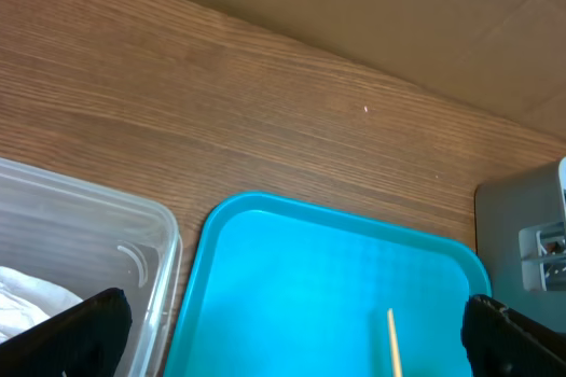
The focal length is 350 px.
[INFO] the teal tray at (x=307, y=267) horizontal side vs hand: right
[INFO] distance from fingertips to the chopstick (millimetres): 277
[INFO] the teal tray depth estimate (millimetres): 333
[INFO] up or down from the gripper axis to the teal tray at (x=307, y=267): down
